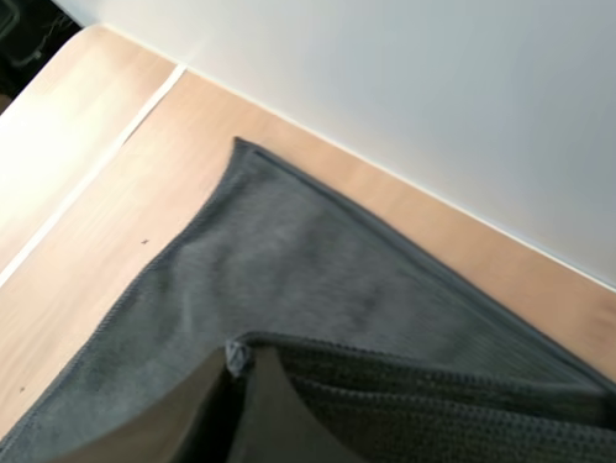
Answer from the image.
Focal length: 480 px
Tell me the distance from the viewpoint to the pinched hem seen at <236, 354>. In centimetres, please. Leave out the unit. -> 10.5
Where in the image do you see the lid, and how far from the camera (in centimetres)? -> Not in frame.
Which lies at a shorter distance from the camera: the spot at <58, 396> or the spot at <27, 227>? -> spot at <58, 396>
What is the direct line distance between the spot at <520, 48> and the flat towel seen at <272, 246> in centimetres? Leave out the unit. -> 17.4
